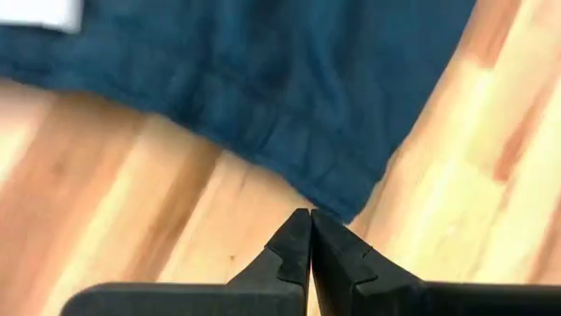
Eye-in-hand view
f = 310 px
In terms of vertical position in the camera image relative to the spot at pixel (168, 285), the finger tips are further up.
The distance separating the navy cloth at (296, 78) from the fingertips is 0.09 m.
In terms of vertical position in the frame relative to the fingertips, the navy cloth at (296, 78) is further up.
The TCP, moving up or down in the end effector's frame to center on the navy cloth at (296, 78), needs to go 0.05 m up.
